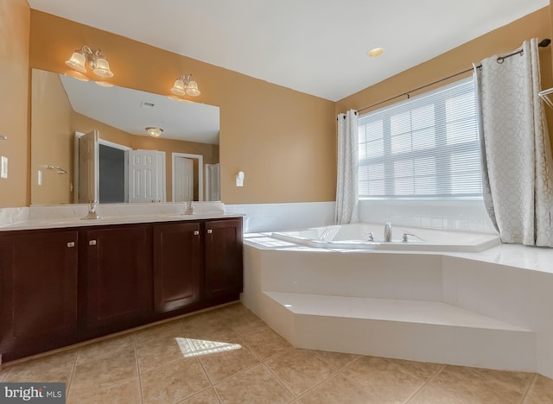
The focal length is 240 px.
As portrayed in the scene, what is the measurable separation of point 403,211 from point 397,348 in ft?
5.78

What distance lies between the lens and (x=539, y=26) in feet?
6.25

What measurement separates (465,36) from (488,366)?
8.75 ft

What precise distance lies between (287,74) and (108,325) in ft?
9.60

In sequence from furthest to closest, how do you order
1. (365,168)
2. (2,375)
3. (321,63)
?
(365,168) → (321,63) → (2,375)

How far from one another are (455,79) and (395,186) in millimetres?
1218

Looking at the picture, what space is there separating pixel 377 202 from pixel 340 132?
1.10 metres

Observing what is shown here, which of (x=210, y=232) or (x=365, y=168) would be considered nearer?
(x=210, y=232)

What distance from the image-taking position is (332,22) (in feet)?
6.53

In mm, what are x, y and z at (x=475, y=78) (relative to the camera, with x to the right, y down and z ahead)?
(1808, -1126, 2158)

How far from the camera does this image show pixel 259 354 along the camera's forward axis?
1.52 m

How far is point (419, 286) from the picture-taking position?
171 cm

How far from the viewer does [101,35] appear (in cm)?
203

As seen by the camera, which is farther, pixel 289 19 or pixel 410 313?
pixel 289 19

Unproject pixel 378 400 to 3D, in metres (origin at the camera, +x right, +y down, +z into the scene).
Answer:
(0.49, 0.96, 1.15)

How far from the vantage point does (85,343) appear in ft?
5.38

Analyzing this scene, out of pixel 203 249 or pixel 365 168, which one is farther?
pixel 365 168

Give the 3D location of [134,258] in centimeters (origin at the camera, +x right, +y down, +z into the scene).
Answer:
(-104, 42, 175)

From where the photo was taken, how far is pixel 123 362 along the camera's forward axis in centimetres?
145

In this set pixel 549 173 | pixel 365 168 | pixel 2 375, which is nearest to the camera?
pixel 2 375

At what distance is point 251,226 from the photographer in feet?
9.29

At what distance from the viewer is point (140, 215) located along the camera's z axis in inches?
83.4

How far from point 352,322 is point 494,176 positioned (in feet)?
5.97
